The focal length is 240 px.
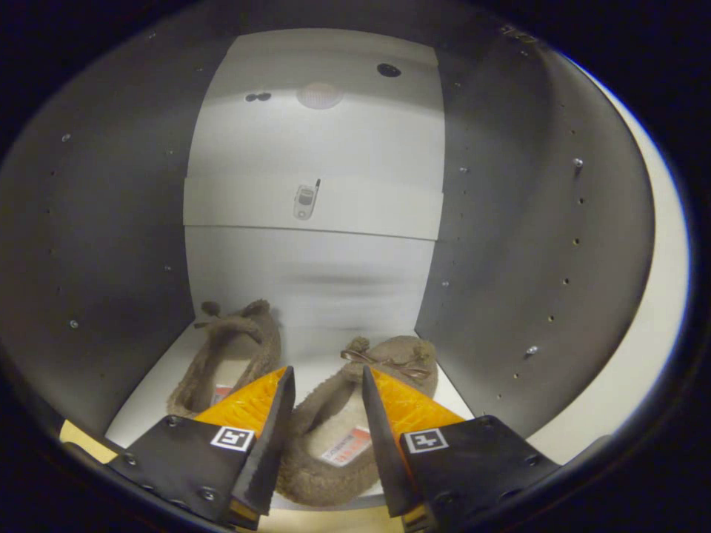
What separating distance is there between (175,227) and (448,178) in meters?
0.363

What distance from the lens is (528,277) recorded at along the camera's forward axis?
15.6cm

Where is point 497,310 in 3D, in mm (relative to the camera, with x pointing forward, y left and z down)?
(190, -129, 44)

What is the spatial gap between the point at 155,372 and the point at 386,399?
0.793ft

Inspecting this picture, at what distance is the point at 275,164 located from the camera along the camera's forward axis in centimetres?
26.8

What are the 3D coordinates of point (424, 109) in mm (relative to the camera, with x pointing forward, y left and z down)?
(271, -103, -261)

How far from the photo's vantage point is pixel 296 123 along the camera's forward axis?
0.843 feet

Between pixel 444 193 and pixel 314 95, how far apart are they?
237mm

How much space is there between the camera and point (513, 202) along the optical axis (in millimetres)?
174

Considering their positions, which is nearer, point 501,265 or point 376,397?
point 376,397

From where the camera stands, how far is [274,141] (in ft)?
0.851

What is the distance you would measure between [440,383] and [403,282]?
0.165 metres

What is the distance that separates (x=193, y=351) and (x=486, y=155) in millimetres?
416

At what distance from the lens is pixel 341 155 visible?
278mm

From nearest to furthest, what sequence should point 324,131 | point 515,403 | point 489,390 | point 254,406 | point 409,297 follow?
point 254,406
point 515,403
point 489,390
point 324,131
point 409,297

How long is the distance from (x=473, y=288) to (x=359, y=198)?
182mm

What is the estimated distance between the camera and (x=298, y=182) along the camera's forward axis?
0.279 metres

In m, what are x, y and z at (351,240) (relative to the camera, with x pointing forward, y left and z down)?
(0.309, 0.005, -0.038)

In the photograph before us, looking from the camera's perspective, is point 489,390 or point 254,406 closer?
point 254,406

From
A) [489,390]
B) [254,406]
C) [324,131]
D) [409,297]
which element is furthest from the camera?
[409,297]

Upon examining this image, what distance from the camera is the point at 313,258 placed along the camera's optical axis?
308 mm

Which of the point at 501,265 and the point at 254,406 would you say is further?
the point at 501,265

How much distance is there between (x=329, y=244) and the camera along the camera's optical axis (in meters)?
0.306
